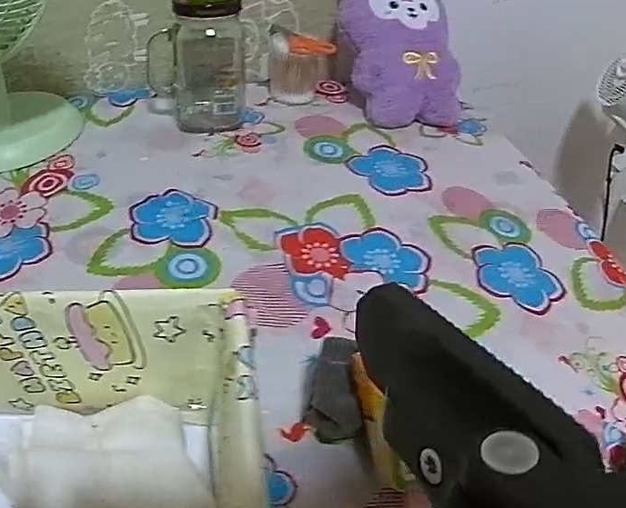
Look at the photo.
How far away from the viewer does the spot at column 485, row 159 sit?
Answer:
around 23.1 in
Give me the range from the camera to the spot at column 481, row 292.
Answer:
around 16.5 in
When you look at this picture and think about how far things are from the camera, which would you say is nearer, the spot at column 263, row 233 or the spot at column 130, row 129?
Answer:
the spot at column 263, row 233
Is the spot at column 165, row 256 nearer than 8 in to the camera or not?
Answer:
nope
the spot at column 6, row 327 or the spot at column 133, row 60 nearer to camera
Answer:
the spot at column 6, row 327
